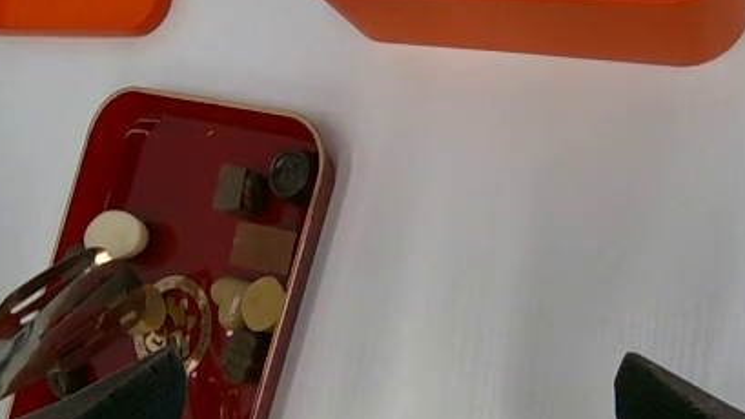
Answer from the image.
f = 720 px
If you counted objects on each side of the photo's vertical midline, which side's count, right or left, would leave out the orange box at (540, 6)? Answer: Left
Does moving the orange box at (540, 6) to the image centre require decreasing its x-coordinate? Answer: Yes
